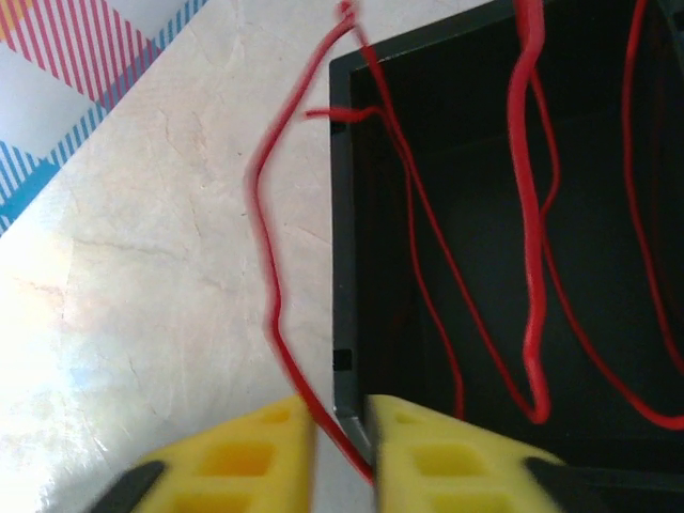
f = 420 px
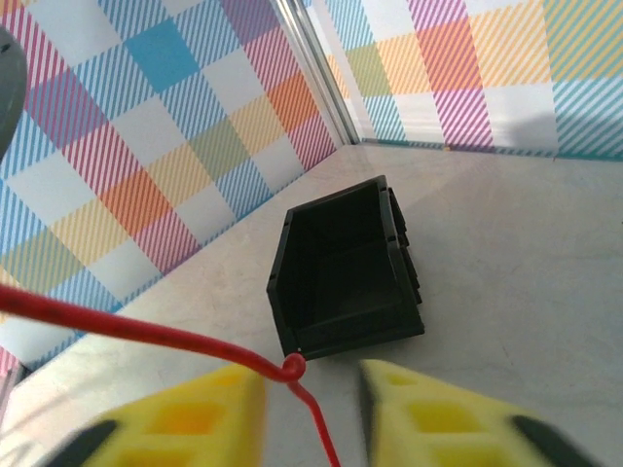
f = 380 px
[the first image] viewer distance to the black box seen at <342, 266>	0.15 m
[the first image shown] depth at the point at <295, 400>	0.09 m
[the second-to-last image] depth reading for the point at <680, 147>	0.13 m
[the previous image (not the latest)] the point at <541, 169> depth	0.20 m
